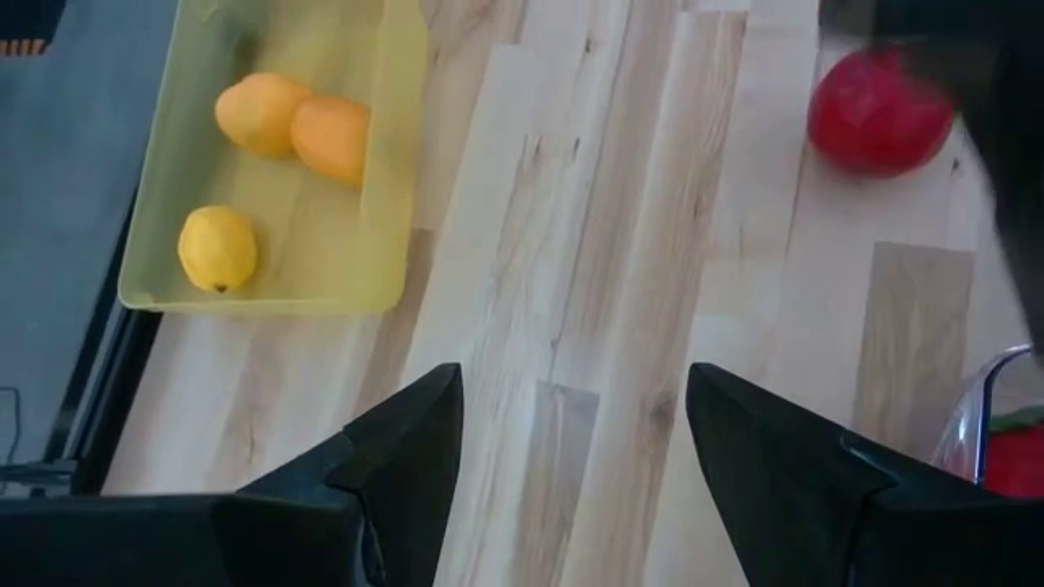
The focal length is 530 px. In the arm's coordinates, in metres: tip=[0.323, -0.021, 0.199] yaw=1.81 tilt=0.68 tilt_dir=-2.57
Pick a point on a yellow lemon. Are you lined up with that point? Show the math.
Yellow lemon: at (219, 242)
Spot straight below the gripper: (638, 431)
Error right in the image ≈ -0.283 m
Error up in the image ≈ 0.133 m
Image right, in the arm's axes = (cos(yaw), sin(yaw)) = (cos(1.81), sin(1.81)) = (-0.237, 0.972)
Image up, in the arm's axes = (-sin(yaw), cos(yaw)) = (-0.972, -0.237)
Move = error right × image right + error up × image up = -0.283 × (-0.237, 0.972) + 0.133 × (-0.972, -0.237) = (-0.062, -0.307) m
Goal = tip + move = (0.323, -0.021) + (-0.062, -0.307) = (0.261, -0.328) m
Distance to move = √((-0.062)² + (-0.307)²) = 0.313 m
Lined up (within 0.02 m)? 0.313 ≥ 0.02, so no
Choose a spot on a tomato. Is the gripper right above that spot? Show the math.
Tomato: at (878, 113)
Spot straight below the gripper: (638, 431)
Error right in the image ≈ 0.125 m
Error up in the image ≈ 0.140 m
Image right, in the arm's axes = (cos(yaw), sin(yaw)) = (cos(1.81), sin(1.81)) = (-0.237, 0.972)
Image up, in the arm's axes = (-sin(yaw), cos(yaw)) = (-0.972, -0.237)
Move = error right × image right + error up × image up = 0.125 × (-0.237, 0.972) + 0.140 × (-0.972, -0.237) = (-0.166, 0.088) m
Goal = tip + move = (0.323, -0.021) + (-0.166, 0.088) = (0.157, 0.067) m
Distance to move = √((-0.166)² + 0.088²) = 0.188 m
Lined up (within 0.02 m)? 0.188 ≥ 0.02, so no
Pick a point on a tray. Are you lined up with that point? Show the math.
Tray: at (346, 46)
Spot straight below the gripper: (638, 431)
Error right in the image ≈ -0.217 m
Error up in the image ≈ 0.310 m
Image right, in the arm's axes = (cos(yaw), sin(yaw)) = (cos(1.81), sin(1.81)) = (-0.237, 0.972)
Image up, in the arm's axes = (-sin(yaw), cos(yaw)) = (-0.972, -0.237)
Move = error right × image right + error up × image up = -0.217 × (-0.237, 0.972) + 0.310 × (-0.972, -0.237) = (-0.250, -0.284) m
Goal = tip + move = (0.323, -0.021) + (-0.250, -0.284) = (0.073, -0.305) m
Distance to move = √((-0.250)² + (-0.284)²) = 0.378 m
Lined up (within 0.02 m)? 0.378 ≥ 0.02, so no
